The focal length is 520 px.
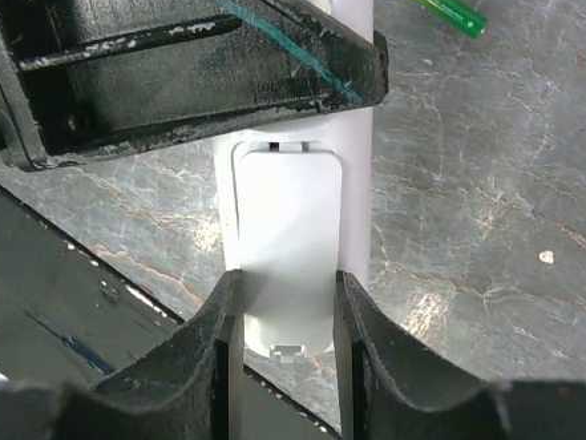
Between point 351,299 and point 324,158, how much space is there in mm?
37

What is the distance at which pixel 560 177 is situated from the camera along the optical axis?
0.24 m

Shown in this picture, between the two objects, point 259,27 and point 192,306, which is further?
point 192,306

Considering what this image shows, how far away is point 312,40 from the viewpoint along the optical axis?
114 millimetres

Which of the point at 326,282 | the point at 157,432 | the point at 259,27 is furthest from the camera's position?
the point at 326,282

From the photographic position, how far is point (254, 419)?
0.31 metres

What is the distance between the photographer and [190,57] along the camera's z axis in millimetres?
120

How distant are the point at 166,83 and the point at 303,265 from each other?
0.197 ft

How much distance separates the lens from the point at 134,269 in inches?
12.51

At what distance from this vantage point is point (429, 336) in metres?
0.28

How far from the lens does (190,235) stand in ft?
0.99

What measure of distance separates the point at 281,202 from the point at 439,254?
0.15m

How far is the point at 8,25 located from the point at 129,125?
0.108ft

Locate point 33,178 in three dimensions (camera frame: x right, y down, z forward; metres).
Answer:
(-0.162, -0.026, 0.325)

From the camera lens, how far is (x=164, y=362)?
86mm

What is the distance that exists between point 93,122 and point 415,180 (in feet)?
0.57

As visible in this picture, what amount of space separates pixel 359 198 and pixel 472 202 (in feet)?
0.44

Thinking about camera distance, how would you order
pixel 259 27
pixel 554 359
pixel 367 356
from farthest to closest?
1. pixel 554 359
2. pixel 259 27
3. pixel 367 356

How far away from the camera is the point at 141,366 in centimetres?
8.5

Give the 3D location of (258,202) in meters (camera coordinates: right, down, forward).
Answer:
(-0.009, -0.005, 0.139)

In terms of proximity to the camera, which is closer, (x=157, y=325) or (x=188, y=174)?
(x=188, y=174)

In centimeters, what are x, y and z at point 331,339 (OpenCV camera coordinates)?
(1.1, 3.6, 15.4)

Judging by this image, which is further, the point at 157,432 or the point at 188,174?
the point at 188,174
